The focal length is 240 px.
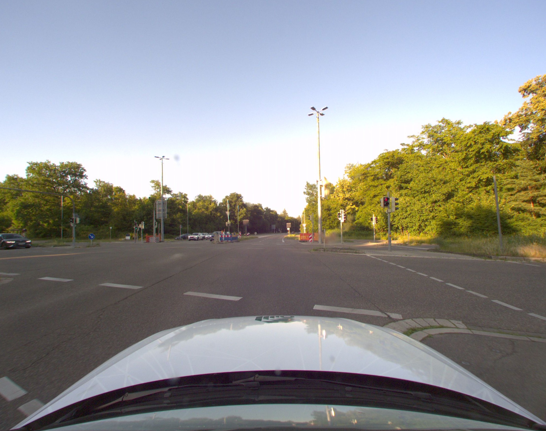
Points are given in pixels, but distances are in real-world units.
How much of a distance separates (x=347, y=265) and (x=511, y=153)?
132ft

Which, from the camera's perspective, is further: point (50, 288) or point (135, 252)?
point (135, 252)

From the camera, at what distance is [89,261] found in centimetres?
1230

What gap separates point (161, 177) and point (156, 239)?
438 inches

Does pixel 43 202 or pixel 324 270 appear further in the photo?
pixel 43 202

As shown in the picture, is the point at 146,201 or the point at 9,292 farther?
the point at 146,201

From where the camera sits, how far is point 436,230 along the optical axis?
30.7 m

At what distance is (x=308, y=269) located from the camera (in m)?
8.35

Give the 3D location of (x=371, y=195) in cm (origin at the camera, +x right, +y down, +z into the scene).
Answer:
(1742, -342, 4233)

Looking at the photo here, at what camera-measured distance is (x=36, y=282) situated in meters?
7.20

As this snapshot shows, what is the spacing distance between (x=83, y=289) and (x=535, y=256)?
15.4 meters

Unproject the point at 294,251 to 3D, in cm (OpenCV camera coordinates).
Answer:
(137, 226, 1505)

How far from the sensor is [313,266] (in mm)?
8901

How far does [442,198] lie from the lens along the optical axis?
101 feet

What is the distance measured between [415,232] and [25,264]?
1540 inches

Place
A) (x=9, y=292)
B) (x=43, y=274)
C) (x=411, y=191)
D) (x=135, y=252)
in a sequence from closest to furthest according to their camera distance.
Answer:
(x=9, y=292)
(x=43, y=274)
(x=135, y=252)
(x=411, y=191)

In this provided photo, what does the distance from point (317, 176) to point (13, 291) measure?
2364 centimetres

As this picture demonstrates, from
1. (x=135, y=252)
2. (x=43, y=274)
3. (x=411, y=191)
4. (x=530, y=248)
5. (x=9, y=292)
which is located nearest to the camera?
(x=9, y=292)

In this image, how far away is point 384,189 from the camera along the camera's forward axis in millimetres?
37424

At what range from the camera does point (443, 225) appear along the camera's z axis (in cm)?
3031

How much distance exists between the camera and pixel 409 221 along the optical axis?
32.5 meters

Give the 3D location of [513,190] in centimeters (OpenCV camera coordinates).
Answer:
(3043, -310, 3049)

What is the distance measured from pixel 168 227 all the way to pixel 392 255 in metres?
62.9
